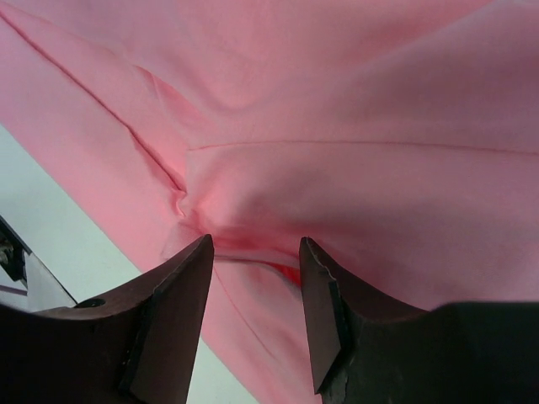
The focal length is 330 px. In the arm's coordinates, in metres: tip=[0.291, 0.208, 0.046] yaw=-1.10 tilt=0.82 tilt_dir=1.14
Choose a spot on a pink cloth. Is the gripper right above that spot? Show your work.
Pink cloth: at (365, 126)
Spot straight below the gripper: (278, 231)
Error right in the picture ≈ 0.040 m
Error up in the picture ≈ 0.052 m
Picture right, in the arm's axes = (cos(yaw), sin(yaw)) = (cos(-1.10), sin(-1.10)) = (0.454, -0.891)
Picture up, in the arm's axes = (-sin(yaw), cos(yaw)) = (0.891, 0.454)
Move = error right × picture right + error up × picture up = 0.040 × (0.454, -0.891) + 0.052 × (0.891, 0.454) = (0.064, -0.012) m
New position = tip + move = (0.291, 0.208) + (0.064, -0.012) = (0.355, 0.196) m
Length of the move = √(0.064² + (-0.012)²) = 0.065 m
Lined up (within 0.02 m)? 0.065 ≥ 0.02, so no
